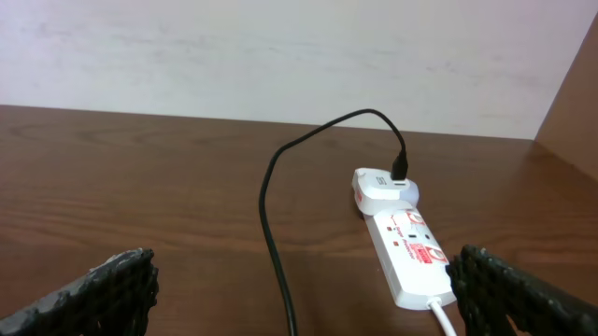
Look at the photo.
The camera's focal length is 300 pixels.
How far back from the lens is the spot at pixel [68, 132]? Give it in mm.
546 mm

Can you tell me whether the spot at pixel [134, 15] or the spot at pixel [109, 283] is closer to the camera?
the spot at pixel [109, 283]

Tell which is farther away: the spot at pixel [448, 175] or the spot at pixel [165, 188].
the spot at pixel [448, 175]

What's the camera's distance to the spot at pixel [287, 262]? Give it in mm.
315 mm

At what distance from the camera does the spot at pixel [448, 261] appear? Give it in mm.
329 mm

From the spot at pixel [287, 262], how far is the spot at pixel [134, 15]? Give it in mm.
489 mm

